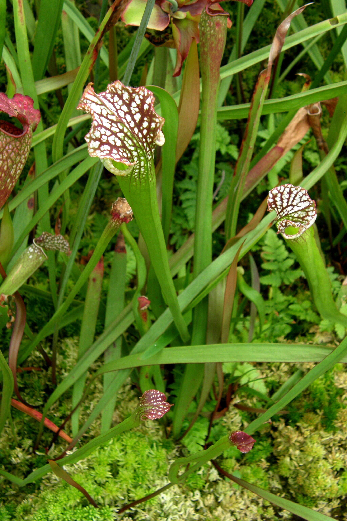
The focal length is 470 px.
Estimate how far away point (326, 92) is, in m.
0.483
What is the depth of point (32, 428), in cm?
59.8
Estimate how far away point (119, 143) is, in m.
0.331
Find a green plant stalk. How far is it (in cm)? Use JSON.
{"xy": [204, 194], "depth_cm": 48.4}
